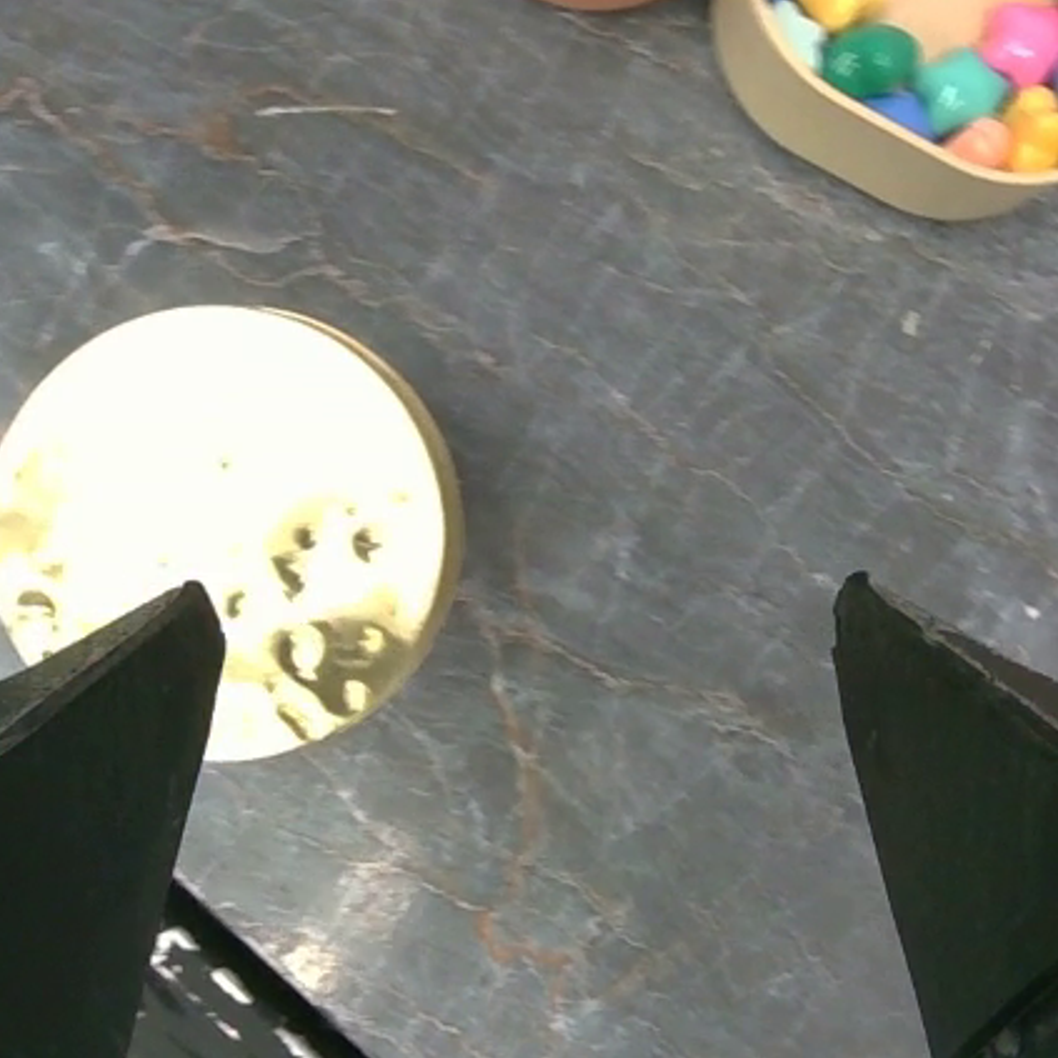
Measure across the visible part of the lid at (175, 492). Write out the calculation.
Actual span ≈ 8.3 cm
Endpoints: (20, 411), (436, 630)
Span in pixels = √((436 − 20)² + (630 − 411)²) = 470 px
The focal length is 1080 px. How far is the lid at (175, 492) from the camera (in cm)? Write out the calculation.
Depth = focal length × actual span / span in pixels = 1080 × 8.3 / 470 = 19.1 cm
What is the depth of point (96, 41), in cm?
26.3
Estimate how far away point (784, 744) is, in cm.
26.9
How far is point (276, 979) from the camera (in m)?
0.261
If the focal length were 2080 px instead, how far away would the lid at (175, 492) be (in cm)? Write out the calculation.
Depth = focal length × actual span / span in pixels = 2080 × 8.3 / 470 = 36.7 cm
